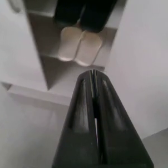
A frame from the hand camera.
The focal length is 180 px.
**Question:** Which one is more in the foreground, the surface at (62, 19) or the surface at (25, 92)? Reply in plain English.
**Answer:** Between the surface at (62, 19) and the surface at (25, 92), the one more in the foreground is the surface at (62, 19).

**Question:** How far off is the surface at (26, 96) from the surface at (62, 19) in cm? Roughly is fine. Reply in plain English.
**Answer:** From the surface at (62, 19) to the surface at (26, 96) it is 54 centimetres.

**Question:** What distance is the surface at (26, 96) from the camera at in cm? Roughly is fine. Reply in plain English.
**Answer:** The range from the camera to the surface at (26, 96) is 95 centimetres.

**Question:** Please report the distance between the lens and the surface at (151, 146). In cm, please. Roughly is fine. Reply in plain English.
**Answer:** The surface at (151, 146) is at a depth of 94 centimetres.

